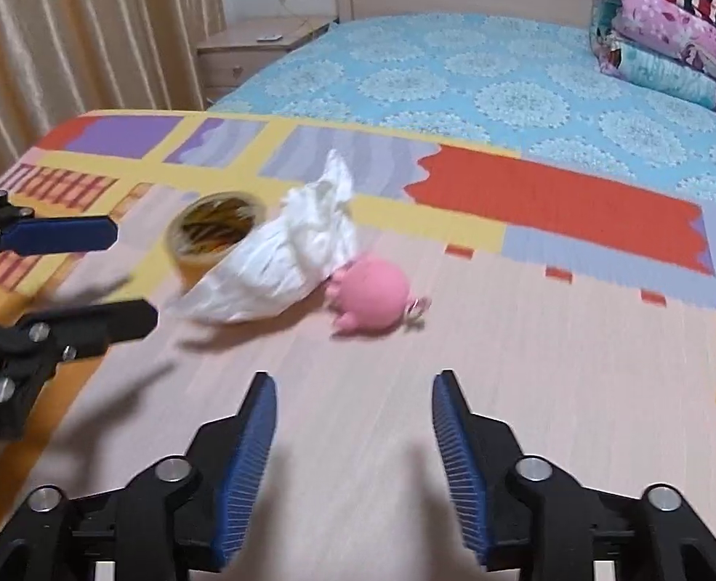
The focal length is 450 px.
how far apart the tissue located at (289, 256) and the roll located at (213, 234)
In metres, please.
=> 0.042 metres.
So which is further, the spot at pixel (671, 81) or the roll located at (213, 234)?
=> The spot at pixel (671, 81).
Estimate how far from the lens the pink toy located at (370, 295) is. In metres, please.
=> 0.179 metres.
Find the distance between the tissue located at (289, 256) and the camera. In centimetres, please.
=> 17.7 centimetres.
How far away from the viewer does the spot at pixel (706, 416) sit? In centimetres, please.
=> 14.0 centimetres.
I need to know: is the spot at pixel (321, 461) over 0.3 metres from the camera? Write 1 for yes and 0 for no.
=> 0
